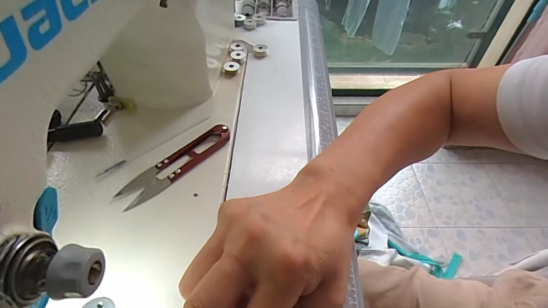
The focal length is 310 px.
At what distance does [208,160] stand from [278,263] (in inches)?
6.23

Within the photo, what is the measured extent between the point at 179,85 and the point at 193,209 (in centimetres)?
14.3

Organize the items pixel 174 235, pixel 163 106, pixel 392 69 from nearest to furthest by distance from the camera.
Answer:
pixel 174 235 < pixel 163 106 < pixel 392 69

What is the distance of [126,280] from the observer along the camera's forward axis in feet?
0.720

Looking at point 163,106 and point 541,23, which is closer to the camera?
point 163,106

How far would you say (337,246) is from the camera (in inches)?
7.39

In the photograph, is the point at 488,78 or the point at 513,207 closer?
the point at 488,78

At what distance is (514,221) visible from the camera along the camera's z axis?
1.134 meters

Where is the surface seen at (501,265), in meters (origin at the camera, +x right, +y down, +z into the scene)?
(0.760, 0.373, 1.029)

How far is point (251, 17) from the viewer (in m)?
0.493

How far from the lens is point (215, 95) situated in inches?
14.49

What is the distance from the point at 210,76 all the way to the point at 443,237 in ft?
3.416

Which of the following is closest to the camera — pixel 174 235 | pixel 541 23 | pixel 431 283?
pixel 174 235

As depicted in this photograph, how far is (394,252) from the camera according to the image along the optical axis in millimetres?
891

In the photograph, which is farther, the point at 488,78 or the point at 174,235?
the point at 488,78

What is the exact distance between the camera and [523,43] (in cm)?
110.2

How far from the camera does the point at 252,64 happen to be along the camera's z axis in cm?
41.6

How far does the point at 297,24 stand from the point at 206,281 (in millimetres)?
434

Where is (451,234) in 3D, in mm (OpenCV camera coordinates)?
(627, 283, 1085)

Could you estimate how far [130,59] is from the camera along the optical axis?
29.0 centimetres

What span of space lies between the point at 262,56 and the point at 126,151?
0.729 feet

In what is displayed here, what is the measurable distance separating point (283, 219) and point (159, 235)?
11.6 cm

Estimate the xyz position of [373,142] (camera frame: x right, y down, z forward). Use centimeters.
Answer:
(8.6, -1.0, 26.6)
